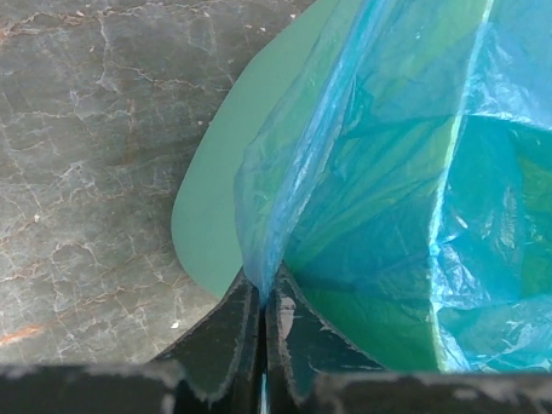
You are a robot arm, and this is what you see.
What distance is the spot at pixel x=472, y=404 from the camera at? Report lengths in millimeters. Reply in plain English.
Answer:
From the look of it, the spot at pixel x=472, y=404 is 32 mm from the camera.
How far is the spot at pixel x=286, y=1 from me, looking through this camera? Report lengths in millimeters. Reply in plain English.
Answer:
The scene depth at the spot at pixel x=286, y=1 is 369 mm.
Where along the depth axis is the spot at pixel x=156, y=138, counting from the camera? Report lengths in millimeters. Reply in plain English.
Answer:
Relative to the camera, the spot at pixel x=156, y=138 sits at a depth of 330 mm.
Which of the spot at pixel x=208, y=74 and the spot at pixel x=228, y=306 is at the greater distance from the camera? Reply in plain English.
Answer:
In this photo, of the spot at pixel x=208, y=74 and the spot at pixel x=228, y=306, the more distant one is the spot at pixel x=208, y=74.
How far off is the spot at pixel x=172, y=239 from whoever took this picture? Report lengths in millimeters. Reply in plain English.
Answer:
The distance between the lens and the spot at pixel x=172, y=239 is 330 mm.
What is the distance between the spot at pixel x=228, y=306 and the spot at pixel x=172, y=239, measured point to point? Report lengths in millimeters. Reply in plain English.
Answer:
The segment joining the spot at pixel x=228, y=306 and the spot at pixel x=172, y=239 has a length of 230 mm.
